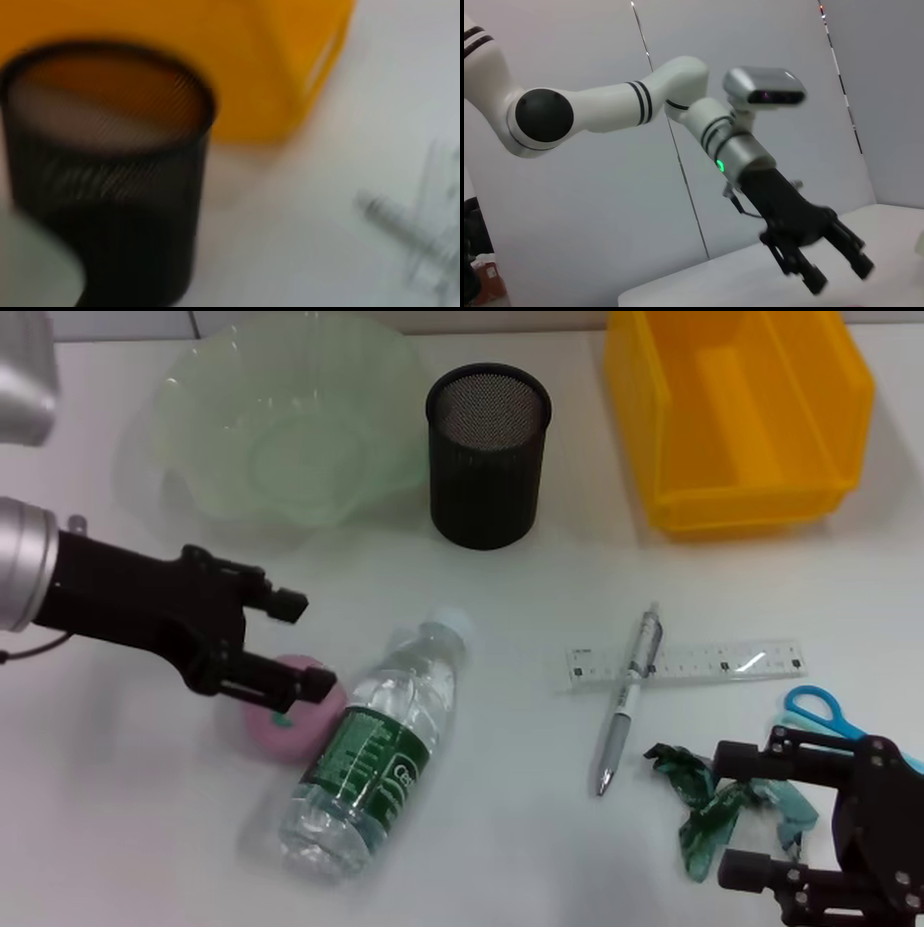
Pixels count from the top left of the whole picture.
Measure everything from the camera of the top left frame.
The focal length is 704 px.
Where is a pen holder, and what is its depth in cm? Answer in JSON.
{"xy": [102, 173], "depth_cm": 25.6}
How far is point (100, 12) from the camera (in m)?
0.381
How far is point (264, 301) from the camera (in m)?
0.344
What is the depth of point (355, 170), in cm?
44.0
